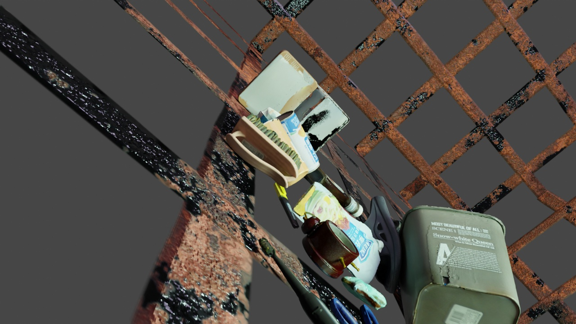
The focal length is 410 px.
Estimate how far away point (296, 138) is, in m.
0.869
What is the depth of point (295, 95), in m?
1.035
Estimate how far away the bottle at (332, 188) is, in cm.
104.8
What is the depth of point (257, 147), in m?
0.713
